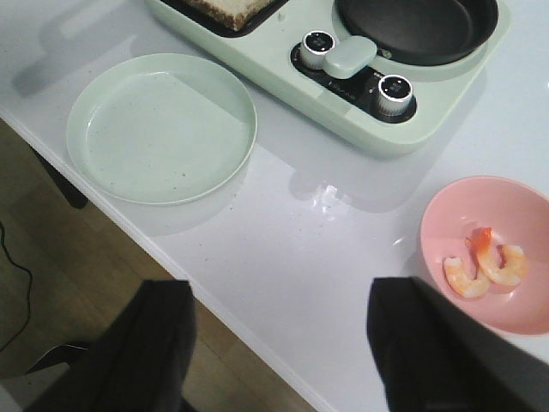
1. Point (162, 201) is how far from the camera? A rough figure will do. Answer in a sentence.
Point (162, 201) sits 40 centimetres from the camera.
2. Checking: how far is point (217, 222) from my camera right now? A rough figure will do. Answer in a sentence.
From the viewpoint of this photo, point (217, 222) is 40 centimetres away.
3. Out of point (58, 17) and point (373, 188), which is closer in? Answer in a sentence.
Between point (58, 17) and point (373, 188), the one closer to the camera is point (373, 188).
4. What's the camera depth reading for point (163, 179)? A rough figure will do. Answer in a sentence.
Seen from the camera, point (163, 179) lies at a depth of 41 centimetres.
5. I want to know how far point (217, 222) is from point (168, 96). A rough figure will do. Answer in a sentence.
The Euclidean distance from point (217, 222) to point (168, 96) measures 16 centimetres.
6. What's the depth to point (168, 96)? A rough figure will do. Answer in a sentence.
Along the camera's viewing axis, point (168, 96) is 46 centimetres out.
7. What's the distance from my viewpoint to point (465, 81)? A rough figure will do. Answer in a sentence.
Point (465, 81) has a depth from the camera of 41 centimetres.
